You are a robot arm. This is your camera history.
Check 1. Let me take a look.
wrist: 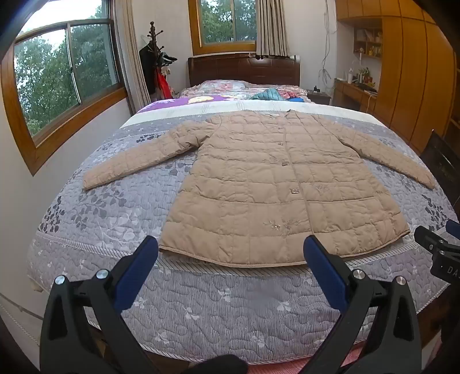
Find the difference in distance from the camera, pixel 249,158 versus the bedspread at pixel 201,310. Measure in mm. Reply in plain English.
Around 201 millimeters deeper.

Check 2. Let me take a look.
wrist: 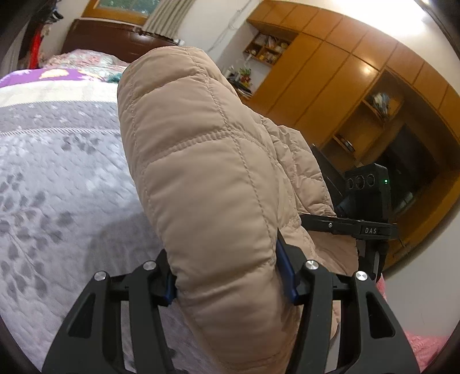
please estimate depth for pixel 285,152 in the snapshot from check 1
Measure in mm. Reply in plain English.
405 millimeters from the camera.

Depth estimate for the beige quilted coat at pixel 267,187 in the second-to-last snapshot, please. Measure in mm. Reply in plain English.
I'd say 321 millimeters.

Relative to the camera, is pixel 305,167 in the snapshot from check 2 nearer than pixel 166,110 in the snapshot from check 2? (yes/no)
No.

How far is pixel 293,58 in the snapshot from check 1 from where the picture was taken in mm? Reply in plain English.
I'd say 2086 millimeters.

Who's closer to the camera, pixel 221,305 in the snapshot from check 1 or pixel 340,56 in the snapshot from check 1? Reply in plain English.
Pixel 221,305 in the snapshot from check 1 is in front.

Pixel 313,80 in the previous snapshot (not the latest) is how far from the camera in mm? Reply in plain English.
That's 2316 millimeters.

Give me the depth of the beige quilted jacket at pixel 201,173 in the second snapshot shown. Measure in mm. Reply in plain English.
Estimated at 73 millimeters.

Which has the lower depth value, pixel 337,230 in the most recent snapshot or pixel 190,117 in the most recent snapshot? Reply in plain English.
Pixel 190,117 in the most recent snapshot, it seems.

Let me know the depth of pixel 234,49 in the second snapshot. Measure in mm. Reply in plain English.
Roughly 2333 millimeters.

